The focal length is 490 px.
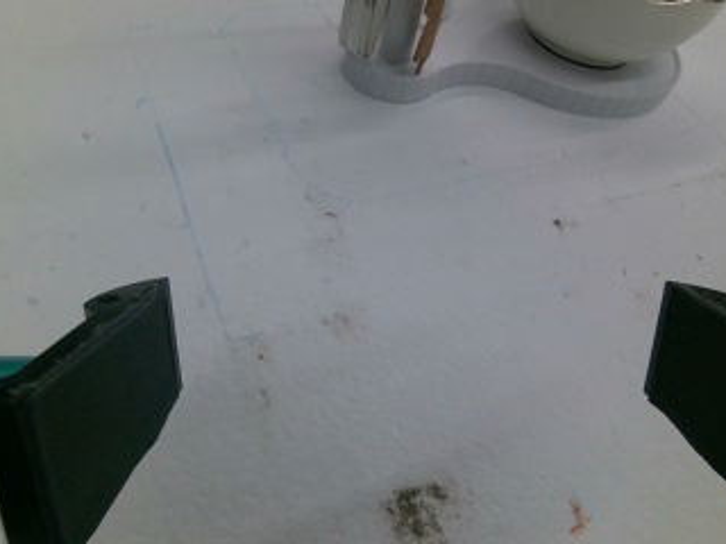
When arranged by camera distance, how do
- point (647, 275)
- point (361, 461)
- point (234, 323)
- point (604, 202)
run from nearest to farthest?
point (361, 461)
point (234, 323)
point (647, 275)
point (604, 202)

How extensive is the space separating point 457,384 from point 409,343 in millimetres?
24

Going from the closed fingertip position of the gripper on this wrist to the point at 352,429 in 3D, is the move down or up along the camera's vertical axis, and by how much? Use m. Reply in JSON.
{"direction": "down", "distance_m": 0.048}

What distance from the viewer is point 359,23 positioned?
10.20 inches

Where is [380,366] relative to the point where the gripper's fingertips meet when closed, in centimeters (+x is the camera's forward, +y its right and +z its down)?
(7.4, -0.3, 2.8)

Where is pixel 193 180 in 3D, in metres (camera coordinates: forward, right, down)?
(0.225, -0.077, -0.042)

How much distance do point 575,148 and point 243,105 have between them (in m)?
0.190

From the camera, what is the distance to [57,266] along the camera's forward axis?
19.0cm

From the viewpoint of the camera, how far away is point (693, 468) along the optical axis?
184 mm

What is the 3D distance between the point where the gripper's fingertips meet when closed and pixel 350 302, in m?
0.090

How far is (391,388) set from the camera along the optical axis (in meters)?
0.183

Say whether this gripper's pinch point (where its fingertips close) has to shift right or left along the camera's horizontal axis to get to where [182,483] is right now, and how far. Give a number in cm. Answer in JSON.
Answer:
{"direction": "left", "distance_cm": 6.6}

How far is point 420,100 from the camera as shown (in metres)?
0.289

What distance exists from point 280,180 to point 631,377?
0.177 meters

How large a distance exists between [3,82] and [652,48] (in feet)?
1.159

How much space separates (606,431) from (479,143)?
0.530 feet

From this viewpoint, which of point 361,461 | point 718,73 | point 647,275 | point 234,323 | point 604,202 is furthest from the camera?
point 718,73

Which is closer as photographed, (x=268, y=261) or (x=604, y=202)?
(x=268, y=261)

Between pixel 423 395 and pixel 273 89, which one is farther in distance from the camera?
pixel 273 89

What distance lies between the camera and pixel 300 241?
0.706 feet

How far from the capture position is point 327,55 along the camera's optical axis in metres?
0.300

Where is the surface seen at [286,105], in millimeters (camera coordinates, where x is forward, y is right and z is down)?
(266, -41, -90)

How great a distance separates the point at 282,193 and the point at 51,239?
9.6 centimetres

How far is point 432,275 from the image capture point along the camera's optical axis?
0.217 metres

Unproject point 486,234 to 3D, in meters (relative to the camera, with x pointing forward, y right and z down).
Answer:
(0.236, 0.059, -0.018)

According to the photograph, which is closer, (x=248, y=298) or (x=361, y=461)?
(x=361, y=461)

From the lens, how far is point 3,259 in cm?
18.7
